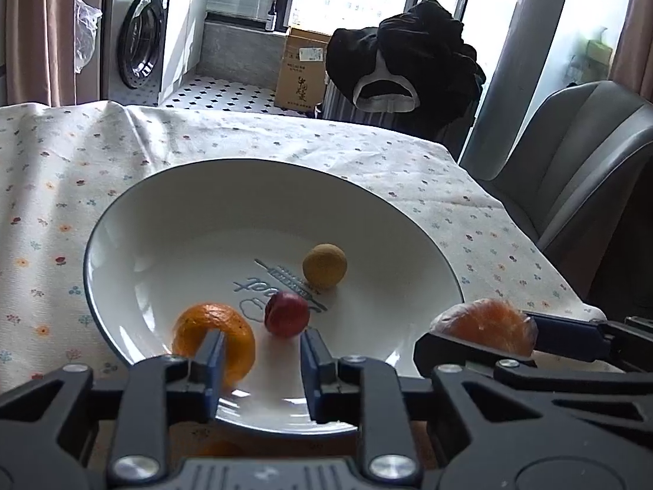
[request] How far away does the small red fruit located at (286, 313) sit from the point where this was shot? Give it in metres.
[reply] Looks like 0.218 metres.
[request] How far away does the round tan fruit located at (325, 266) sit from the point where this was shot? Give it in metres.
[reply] Looks like 0.259 metres.
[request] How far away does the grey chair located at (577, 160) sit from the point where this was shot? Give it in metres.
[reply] Looks like 0.880 metres.
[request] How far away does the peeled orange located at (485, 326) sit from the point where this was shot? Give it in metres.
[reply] Looks like 0.169 metres.
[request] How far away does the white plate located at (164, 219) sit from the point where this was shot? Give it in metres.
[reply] Looks like 0.266 metres.
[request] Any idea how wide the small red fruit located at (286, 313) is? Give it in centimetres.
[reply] roughly 2.3 centimetres
